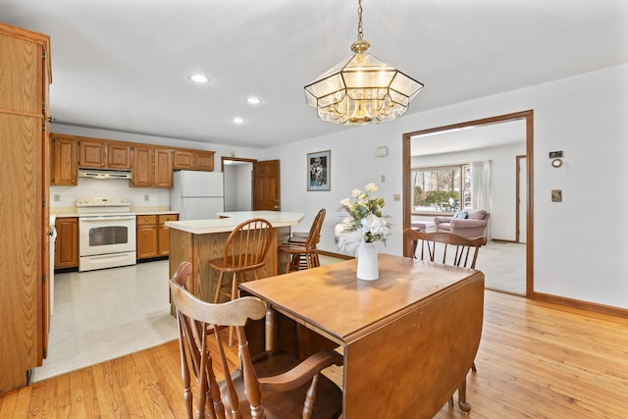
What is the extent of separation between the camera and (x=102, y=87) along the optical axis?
10.3ft

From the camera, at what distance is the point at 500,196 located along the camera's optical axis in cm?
746

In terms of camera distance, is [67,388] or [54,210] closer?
[67,388]

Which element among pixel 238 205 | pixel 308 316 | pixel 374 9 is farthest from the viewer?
pixel 238 205

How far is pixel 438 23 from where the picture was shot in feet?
6.54

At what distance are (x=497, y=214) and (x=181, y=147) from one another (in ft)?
25.4

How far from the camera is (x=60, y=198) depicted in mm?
4656

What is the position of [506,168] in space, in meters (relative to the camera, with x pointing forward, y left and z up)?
(7.35, -4.92, 1.05)

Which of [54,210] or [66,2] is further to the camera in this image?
[54,210]

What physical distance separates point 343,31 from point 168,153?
4.41 m

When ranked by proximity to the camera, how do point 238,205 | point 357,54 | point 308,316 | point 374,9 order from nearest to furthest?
point 308,316 → point 357,54 → point 374,9 → point 238,205

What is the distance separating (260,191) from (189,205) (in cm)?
195

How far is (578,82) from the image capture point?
114 inches

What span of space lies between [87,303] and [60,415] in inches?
76.3

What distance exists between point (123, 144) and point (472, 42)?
207 inches

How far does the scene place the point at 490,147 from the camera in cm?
752

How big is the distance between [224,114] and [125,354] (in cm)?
320

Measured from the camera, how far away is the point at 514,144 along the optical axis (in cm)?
713

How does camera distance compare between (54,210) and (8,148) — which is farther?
(54,210)

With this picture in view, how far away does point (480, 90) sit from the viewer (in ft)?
10.7

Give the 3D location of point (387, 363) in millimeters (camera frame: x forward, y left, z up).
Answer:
(993, -252, -531)

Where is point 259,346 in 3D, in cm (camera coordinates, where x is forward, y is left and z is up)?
(143, 27, -68)

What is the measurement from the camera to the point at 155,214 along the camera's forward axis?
5074 millimetres
